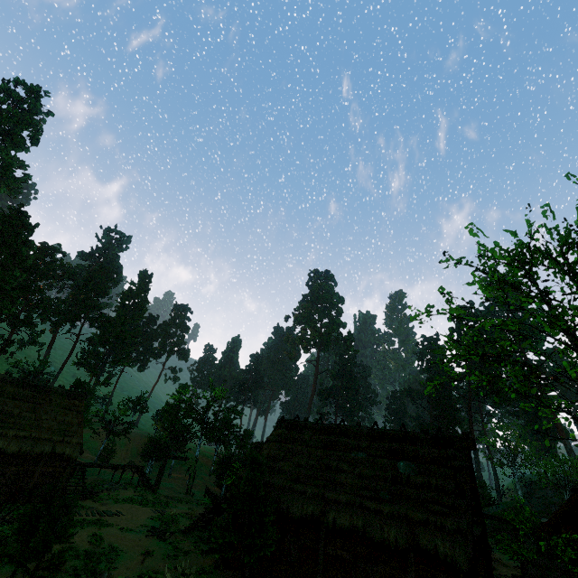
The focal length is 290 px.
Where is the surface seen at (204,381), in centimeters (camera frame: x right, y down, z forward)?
(-2195, 2406, 7512)

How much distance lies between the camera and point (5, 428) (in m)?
20.8

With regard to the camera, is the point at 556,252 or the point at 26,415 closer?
the point at 556,252

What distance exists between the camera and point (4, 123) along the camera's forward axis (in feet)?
177

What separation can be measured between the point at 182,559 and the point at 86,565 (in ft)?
15.4

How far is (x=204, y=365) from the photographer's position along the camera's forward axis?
7644 centimetres

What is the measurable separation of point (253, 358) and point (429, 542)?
67843mm

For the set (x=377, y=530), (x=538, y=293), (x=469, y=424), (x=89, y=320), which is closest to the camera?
(x=538, y=293)

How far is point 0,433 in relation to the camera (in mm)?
20344

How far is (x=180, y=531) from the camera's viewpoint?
19312 millimetres

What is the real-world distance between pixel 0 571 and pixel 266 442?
534 inches

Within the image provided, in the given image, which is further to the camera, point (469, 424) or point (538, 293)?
point (469, 424)

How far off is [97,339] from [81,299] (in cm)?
866

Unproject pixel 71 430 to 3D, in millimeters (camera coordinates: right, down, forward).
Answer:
(-18319, 11921, 24375)

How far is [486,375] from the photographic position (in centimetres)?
1262

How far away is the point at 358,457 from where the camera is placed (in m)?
16.5

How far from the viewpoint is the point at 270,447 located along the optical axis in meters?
19.5

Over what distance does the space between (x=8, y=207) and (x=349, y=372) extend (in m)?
71.1

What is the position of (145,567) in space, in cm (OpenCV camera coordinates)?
(-745, 1451, 1505)

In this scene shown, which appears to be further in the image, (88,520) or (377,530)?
(88,520)

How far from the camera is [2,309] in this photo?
41312 millimetres

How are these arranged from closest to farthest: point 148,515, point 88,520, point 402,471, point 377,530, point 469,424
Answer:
point 377,530
point 402,471
point 88,520
point 148,515
point 469,424

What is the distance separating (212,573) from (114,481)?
20031 millimetres
